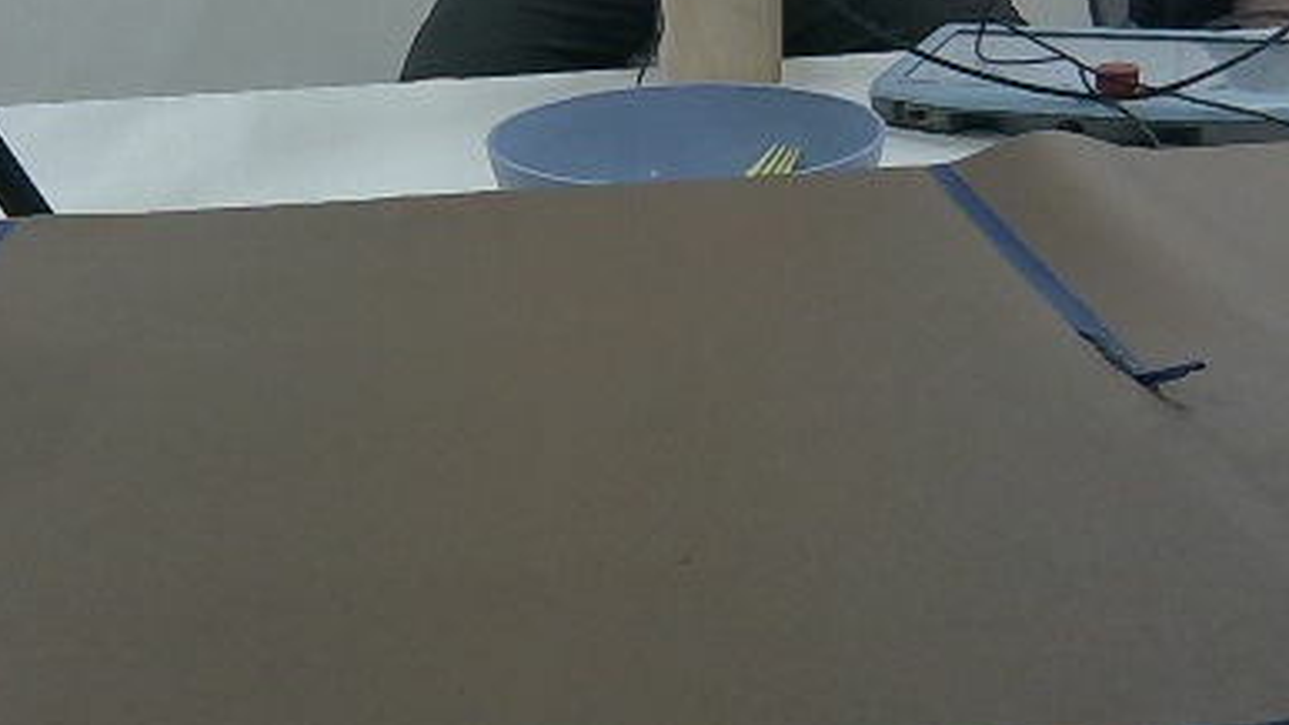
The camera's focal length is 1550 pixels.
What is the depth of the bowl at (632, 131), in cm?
78.1
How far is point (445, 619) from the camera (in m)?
0.362
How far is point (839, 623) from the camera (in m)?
0.352
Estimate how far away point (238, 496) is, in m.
0.424
